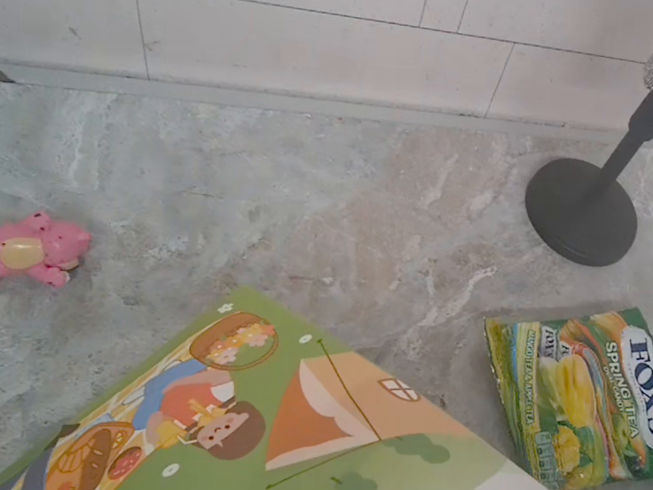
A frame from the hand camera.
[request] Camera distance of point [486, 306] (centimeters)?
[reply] 47.0 cm.
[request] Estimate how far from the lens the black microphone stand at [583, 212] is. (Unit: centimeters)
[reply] 52.4 cm.
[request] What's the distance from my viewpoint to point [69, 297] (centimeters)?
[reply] 44.3 cm.
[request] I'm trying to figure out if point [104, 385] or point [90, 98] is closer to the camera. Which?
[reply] Point [104, 385].
